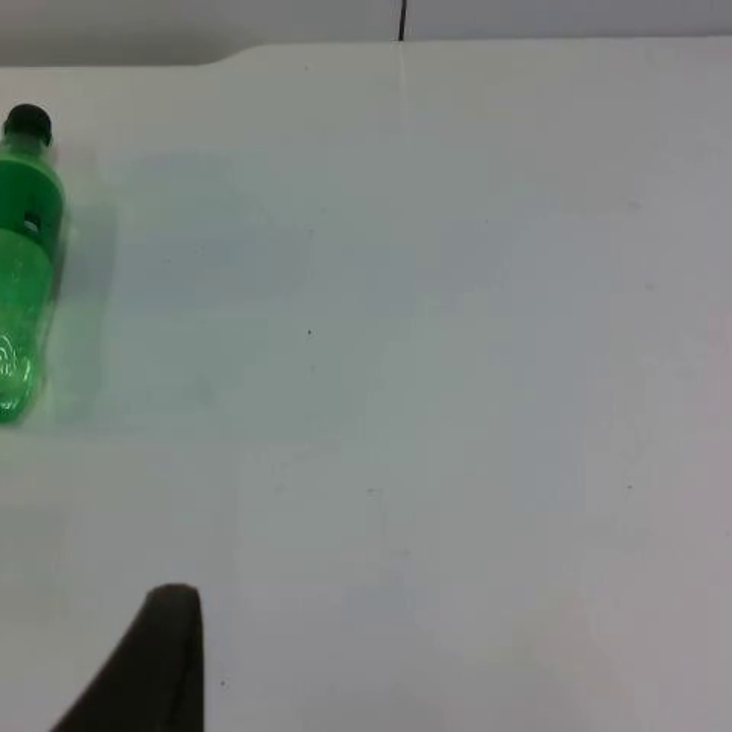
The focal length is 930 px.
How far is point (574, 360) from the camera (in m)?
0.508
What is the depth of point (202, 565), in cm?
43.6
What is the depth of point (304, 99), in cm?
67.5
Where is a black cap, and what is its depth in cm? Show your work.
Pixel: (28, 121)
Edge pixels: (7, 116), (50, 127)
Apparent size = √((50 − 7)² + (127 − 116)²) = 44 px
Actual size ≈ 2.8 cm
Distance from the camera = focal length × actual size ÷ apparent size = 930 × 2.8 ÷ 44 = 59.2 cm
